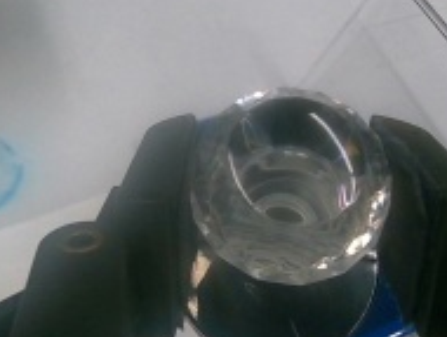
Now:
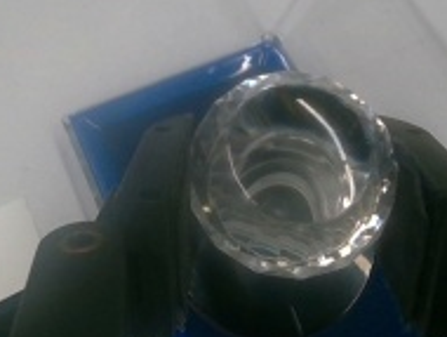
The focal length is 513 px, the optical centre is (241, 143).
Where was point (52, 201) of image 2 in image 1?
hidden
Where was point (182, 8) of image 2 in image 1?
[229, 67]
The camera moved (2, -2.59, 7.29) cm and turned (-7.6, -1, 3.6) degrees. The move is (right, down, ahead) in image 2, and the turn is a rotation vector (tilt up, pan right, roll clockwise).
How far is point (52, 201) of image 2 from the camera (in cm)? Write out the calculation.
Match in image 1: hidden, so can't triangulate
Depth ≈ 18.4 cm
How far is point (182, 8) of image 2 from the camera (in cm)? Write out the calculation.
Match in image 1: (229, 67)
Lens distortion: small
With the camera's turn undone = (229, 67) rotated by (7.6, 1, -3.6) degrees = (231, -4)
Disparity in x = 231 - 182 = 49 px
Pixels from centre = 231 - 241 = -10 px
Depth = (focal length × move right - pixels from centre × move ahead) / disparity = (513 × 2 - (-10) × 7.29) / 49 = (1026 - (-72.9)) / 49 = 1098.9 / 49 = 22.4 cm
